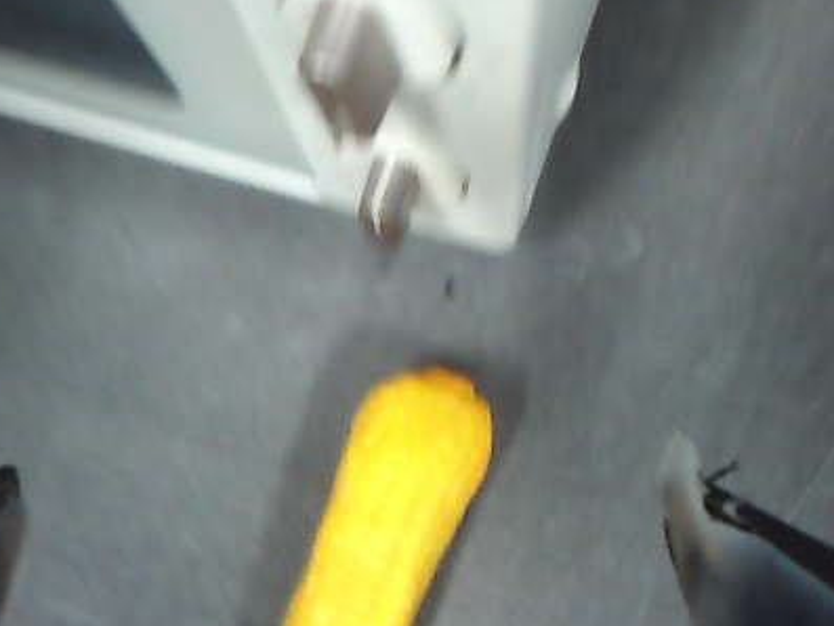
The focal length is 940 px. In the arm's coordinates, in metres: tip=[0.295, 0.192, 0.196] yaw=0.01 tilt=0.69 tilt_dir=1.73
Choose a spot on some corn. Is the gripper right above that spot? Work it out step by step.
Corn: pixel (417, 448)
Where the gripper would land: (405, 555)
Gap right in the picture: about 0.003 m
Gap up in the picture: about 0.031 m
Picture right, in the arm's axes = (cos(yaw), sin(yaw)) = (cos(0.01), sin(0.01)) = (1.000, 0.010)
Picture up, in the arm's axes = (-sin(yaw), cos(yaw)) = (-0.010, 1.000)
Move = gap right * picture right + gap up * picture up = 0.003 * (1.000, 0.010) + 0.031 * (-0.010, 1.000) = (0.003, 0.031) m
Goal = tip + move = (0.295, 0.192) + (0.003, 0.031) = (0.298, 0.223) m
Distance to move = sqrt(0.003^2 + 0.031^2) = 0.031 m
Lined up (within 0.02 m)? 0.031 >= 0.02, so no
